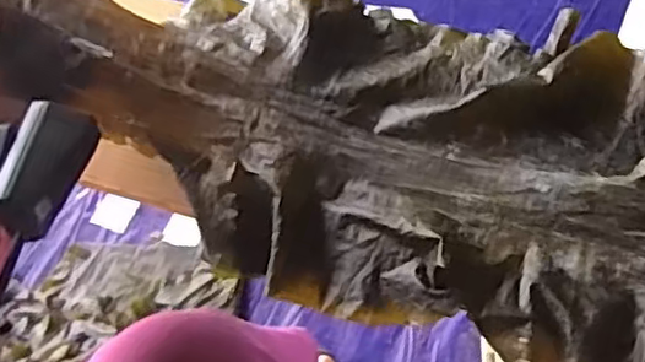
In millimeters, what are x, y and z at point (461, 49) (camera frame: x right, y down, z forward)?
(94, -89, 496)

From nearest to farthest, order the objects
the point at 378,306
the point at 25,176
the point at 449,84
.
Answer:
the point at 25,176
the point at 378,306
the point at 449,84

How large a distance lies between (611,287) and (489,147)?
0.12 meters

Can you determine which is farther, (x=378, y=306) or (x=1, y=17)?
(x=1, y=17)

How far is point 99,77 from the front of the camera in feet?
1.66

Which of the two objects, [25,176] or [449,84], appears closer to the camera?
[25,176]

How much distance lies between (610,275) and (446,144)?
13.2cm

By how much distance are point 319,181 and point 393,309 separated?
0.10 metres

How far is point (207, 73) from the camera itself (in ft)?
1.66

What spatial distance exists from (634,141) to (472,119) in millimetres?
104

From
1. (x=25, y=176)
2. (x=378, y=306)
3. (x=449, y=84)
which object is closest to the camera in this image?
(x=25, y=176)

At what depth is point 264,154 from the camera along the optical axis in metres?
0.48

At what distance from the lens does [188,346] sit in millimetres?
459

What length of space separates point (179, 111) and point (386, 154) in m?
0.14

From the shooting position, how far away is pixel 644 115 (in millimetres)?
450

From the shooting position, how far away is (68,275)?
1.01 metres

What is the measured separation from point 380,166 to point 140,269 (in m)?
0.59

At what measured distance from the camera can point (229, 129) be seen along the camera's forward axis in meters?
0.49

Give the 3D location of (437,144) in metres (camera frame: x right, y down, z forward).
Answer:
(0.074, -0.024, 0.473)

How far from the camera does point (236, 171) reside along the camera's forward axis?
481 millimetres

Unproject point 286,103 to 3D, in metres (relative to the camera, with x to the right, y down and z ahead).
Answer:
(-0.021, -0.050, 0.493)

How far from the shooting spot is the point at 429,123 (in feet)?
1.54
